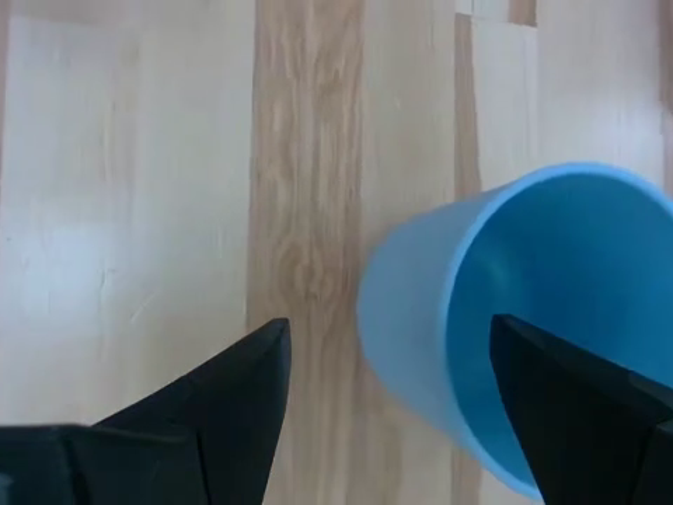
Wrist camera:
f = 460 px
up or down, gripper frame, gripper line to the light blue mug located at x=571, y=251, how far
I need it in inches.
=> Up by 0.1 inches.
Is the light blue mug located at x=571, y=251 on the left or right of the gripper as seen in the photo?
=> Right.
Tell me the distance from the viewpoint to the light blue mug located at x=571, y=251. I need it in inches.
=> ~6.3 inches.
